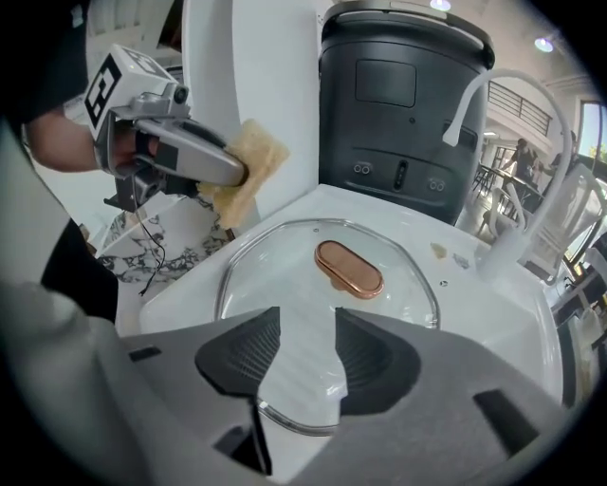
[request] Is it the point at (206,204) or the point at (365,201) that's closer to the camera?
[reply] The point at (365,201).
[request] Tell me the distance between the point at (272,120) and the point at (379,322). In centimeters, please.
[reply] 33.6cm.
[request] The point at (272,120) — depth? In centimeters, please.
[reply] 22.5cm.
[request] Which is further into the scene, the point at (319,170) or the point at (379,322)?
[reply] The point at (319,170).
